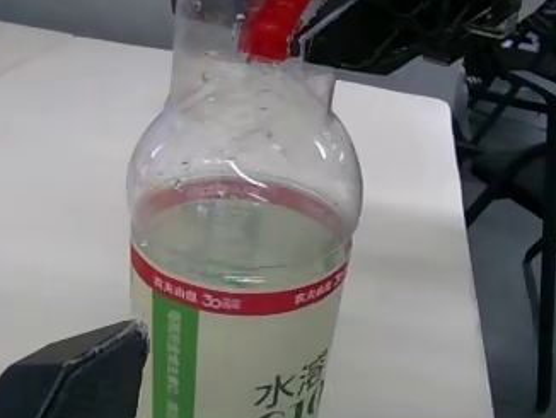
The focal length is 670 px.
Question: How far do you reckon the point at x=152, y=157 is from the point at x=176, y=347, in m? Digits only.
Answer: 0.049

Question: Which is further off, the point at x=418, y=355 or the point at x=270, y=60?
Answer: point at x=418, y=355

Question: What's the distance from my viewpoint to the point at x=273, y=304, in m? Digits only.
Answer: 0.169

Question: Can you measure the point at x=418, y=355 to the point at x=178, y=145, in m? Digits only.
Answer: 0.191

